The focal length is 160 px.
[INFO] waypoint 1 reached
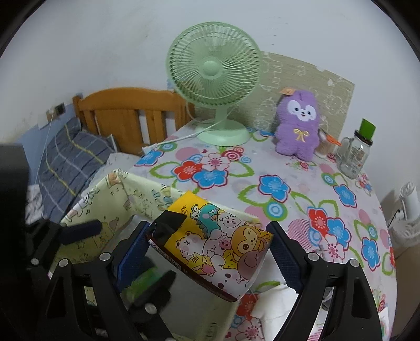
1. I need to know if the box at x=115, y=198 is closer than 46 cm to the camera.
Yes.
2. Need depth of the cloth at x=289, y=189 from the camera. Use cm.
31.8 cm.
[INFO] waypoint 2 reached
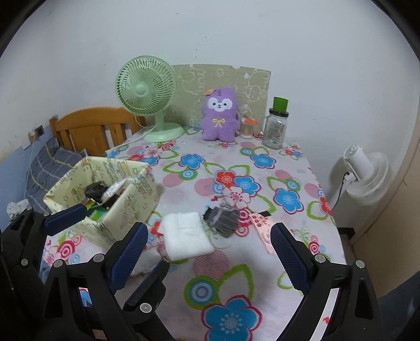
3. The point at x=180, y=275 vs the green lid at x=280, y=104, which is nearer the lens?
The point at x=180, y=275.
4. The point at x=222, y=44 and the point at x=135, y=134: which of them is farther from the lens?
The point at x=135, y=134.
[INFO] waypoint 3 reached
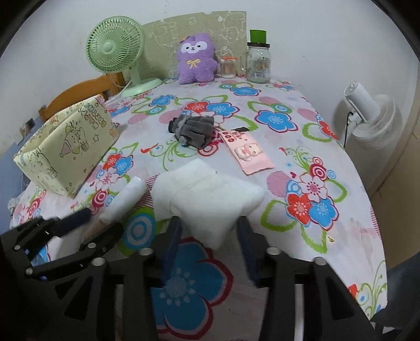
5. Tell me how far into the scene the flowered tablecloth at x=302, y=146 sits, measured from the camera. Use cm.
21.0 cm.
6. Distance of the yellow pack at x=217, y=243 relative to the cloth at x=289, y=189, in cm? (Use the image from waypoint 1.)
28.2 cm.
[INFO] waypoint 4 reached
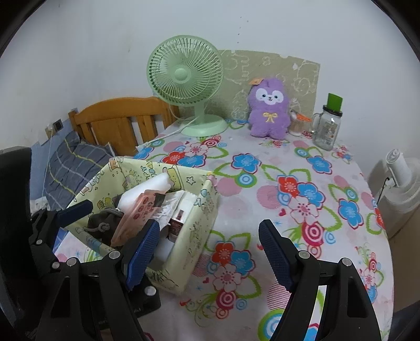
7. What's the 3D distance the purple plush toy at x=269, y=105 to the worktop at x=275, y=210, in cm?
33.4 cm.
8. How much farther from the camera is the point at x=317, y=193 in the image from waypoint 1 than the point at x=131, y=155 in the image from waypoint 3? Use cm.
8.2 cm.
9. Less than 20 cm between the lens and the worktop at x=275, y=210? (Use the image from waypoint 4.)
No.
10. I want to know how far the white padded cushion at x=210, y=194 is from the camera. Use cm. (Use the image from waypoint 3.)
13.6 cm.
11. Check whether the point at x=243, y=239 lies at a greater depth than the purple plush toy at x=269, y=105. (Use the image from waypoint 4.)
No.
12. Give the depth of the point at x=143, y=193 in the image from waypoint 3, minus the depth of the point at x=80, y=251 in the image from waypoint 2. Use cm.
-5.2 cm.
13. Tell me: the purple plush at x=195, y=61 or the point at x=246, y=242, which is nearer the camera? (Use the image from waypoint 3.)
The point at x=246, y=242.
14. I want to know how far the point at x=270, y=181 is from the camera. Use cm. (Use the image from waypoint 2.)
40.4 cm.
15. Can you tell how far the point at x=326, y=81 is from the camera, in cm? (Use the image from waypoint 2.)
44.2 cm.
